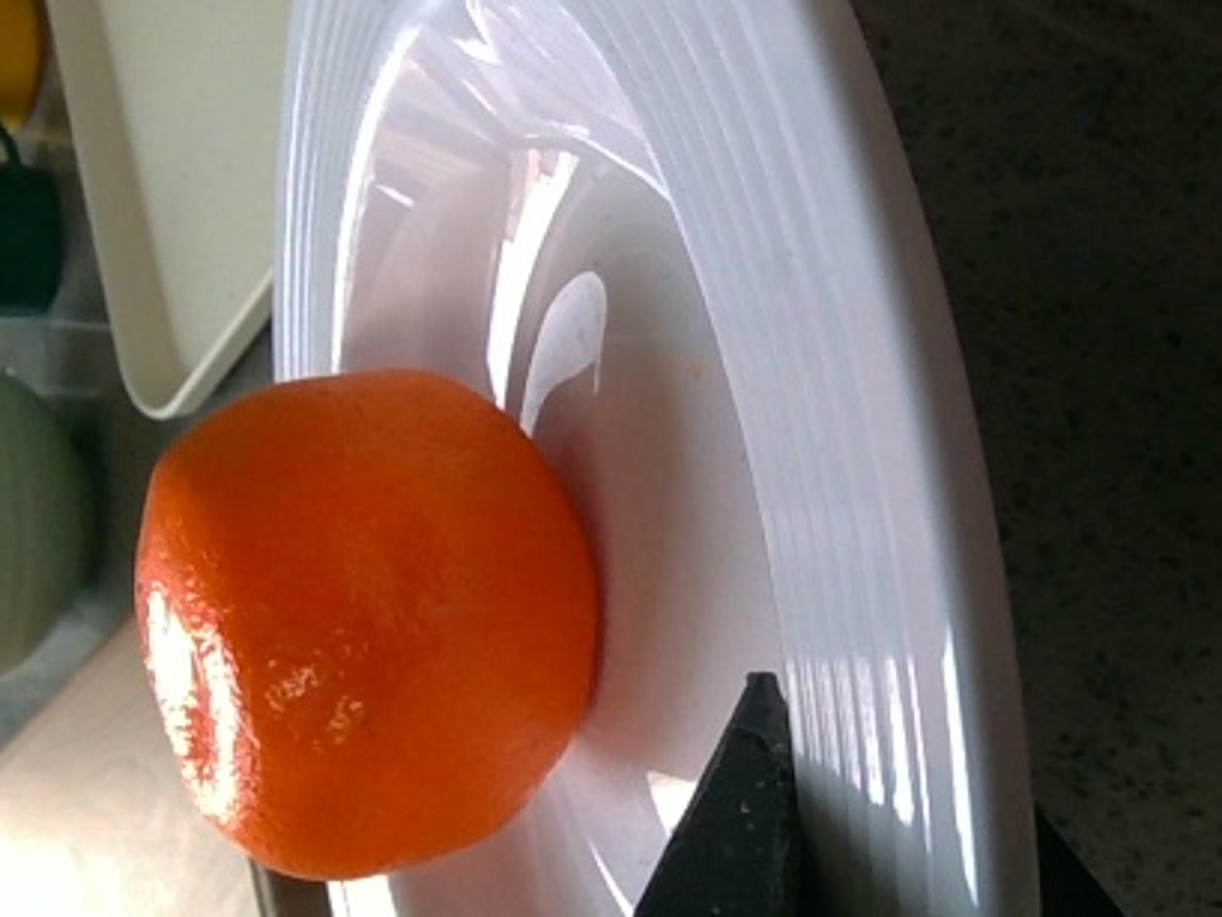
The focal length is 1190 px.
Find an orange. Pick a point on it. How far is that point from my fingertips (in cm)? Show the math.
Where the fingertips would meet: at (846, 708), depth ≈ 10.0 cm
Orange: at (371, 598), depth ≈ 14.6 cm
Ahead = object depth − fingertip depth = 14.6 − 10.0 = 4.6 cm
Right of the fingertips ≈ -5.5 cm
Down from the fingertips ≈ -0.3 cm
Distance = √(ahead² + right² + down²) = √(4.6² + (-5.5)² + (-0.3)²) = 7.2 cm
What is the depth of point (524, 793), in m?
0.165
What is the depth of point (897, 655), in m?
0.066
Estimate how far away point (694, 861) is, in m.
0.075
